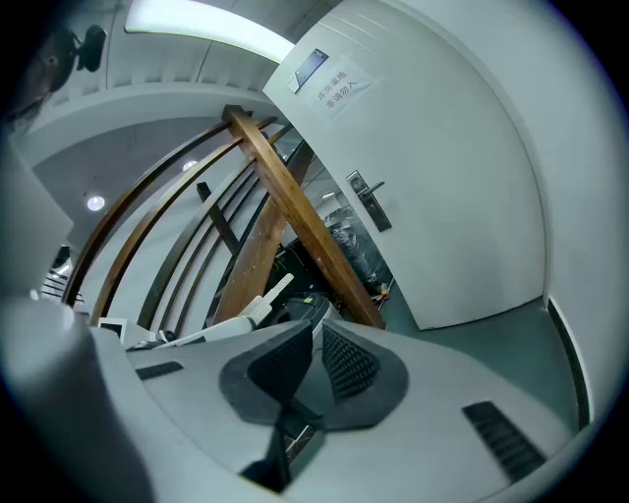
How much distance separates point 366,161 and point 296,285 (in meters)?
1.209

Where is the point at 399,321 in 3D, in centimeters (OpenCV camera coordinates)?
(71.9, 62.1, 110.0)

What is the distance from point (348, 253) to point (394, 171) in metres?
1.015

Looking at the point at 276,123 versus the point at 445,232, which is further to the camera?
the point at 276,123

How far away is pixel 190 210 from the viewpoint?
1.779 m

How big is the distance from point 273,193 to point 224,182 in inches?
13.90

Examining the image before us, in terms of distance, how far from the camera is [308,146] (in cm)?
172.8

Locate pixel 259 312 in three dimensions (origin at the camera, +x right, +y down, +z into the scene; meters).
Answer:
(-0.062, 0.072, 0.154)

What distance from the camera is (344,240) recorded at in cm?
148.3

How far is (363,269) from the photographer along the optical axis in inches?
59.67

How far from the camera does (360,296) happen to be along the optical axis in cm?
105.7

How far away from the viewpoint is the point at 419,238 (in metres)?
0.659

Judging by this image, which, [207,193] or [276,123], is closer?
[276,123]

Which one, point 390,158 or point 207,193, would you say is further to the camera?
point 207,193

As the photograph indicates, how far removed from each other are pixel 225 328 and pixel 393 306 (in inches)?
60.16

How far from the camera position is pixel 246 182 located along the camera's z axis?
2.500m

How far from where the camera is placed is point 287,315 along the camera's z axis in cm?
80.6

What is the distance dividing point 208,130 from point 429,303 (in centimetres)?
186.9

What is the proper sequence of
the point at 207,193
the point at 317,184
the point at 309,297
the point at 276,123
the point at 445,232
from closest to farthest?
the point at 445,232, the point at 309,297, the point at 276,123, the point at 207,193, the point at 317,184

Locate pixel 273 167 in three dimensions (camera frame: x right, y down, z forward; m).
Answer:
(-0.294, -0.575, 0.946)

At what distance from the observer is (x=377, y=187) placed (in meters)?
0.615

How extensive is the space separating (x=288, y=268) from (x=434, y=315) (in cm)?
125.6

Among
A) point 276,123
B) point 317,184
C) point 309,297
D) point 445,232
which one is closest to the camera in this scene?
point 445,232
